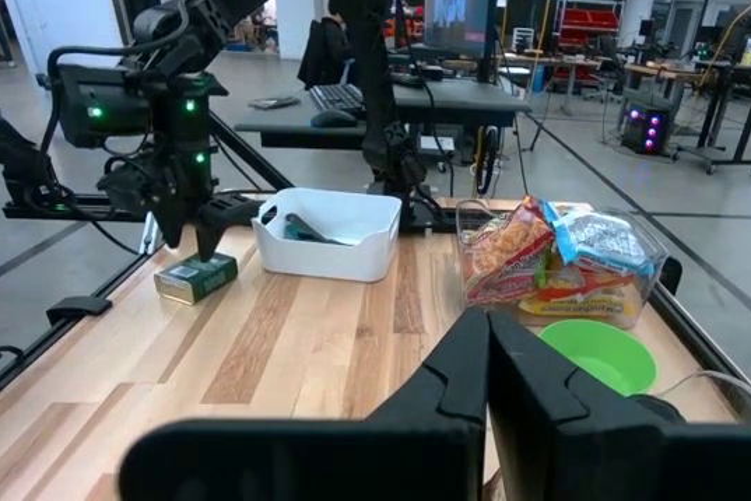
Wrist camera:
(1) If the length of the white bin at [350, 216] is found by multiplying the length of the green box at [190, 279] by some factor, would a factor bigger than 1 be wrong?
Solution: no
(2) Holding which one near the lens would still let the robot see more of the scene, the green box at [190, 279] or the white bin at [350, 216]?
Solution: the green box
